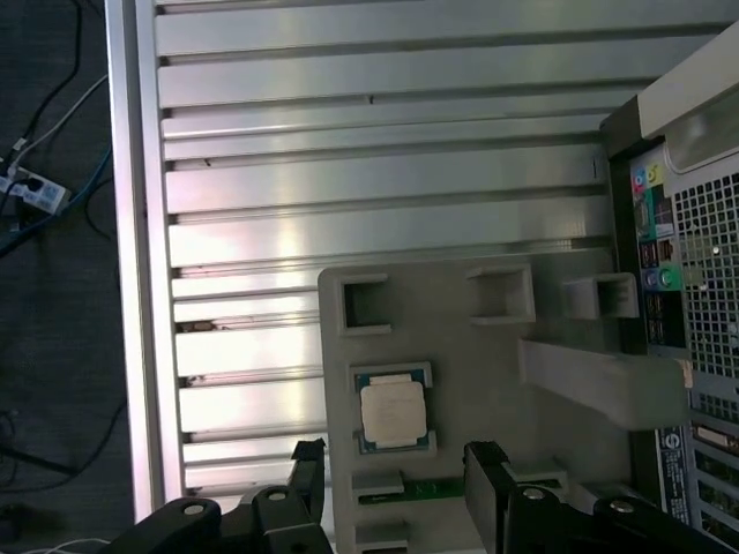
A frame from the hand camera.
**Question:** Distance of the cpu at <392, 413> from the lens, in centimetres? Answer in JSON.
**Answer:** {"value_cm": 31.0}

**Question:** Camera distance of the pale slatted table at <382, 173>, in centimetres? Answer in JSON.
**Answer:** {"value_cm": 33.8}

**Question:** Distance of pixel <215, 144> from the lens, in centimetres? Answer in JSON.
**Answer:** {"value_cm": 33.6}

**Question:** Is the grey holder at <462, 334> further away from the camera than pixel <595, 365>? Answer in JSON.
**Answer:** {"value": true}

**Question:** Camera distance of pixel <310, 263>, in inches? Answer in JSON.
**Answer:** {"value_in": 13.2}

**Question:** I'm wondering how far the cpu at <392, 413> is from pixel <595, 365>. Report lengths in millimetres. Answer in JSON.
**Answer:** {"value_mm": 140}

